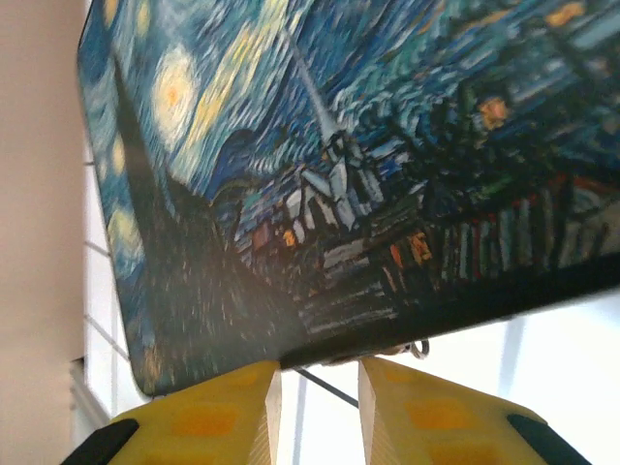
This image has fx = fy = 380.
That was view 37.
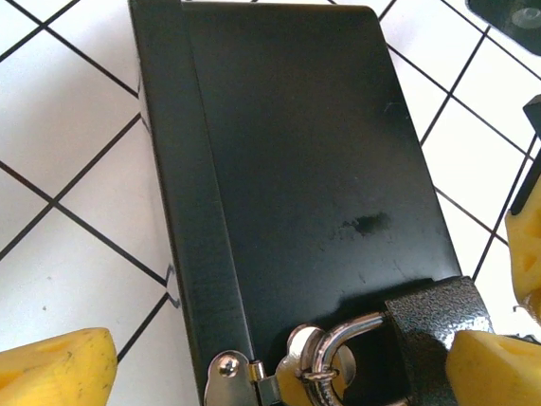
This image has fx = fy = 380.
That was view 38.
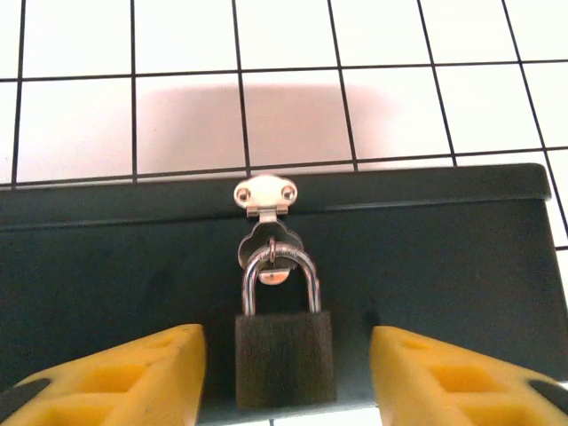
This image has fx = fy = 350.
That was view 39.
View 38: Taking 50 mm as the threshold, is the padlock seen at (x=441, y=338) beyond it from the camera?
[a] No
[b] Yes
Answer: b
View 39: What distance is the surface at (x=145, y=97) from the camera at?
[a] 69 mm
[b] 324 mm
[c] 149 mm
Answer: b
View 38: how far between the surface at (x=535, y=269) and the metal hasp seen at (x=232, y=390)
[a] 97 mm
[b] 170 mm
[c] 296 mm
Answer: a
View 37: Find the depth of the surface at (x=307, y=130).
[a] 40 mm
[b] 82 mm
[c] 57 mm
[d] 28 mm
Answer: b
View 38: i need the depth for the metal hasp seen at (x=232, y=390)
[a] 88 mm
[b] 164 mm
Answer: a
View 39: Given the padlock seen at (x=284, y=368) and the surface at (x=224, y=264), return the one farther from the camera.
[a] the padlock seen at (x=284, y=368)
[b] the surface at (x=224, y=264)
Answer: b
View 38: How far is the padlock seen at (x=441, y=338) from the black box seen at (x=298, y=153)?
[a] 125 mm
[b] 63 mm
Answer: b
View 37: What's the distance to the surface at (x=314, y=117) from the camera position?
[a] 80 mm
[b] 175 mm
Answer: a
